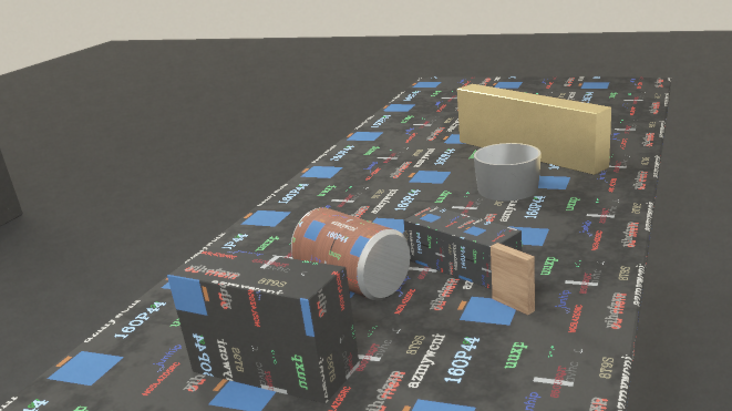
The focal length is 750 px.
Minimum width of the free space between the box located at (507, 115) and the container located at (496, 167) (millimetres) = 64mm
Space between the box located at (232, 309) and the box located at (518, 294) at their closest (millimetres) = 160mm
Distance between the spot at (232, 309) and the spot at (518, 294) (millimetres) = 267mm
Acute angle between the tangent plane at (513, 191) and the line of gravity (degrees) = 6°
